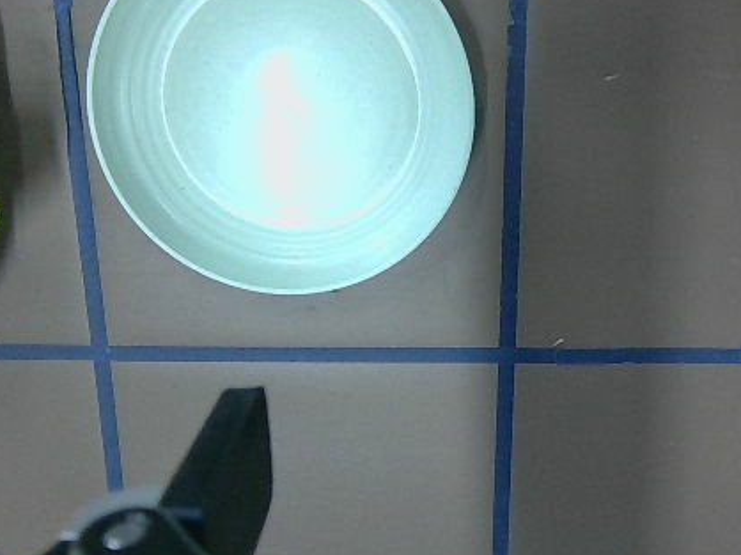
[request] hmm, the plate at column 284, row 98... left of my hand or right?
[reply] left
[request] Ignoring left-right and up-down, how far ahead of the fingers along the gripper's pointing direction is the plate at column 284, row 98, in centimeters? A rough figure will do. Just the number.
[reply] 29
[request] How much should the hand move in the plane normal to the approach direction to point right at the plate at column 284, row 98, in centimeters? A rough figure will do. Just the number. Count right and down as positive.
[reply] -11, -3
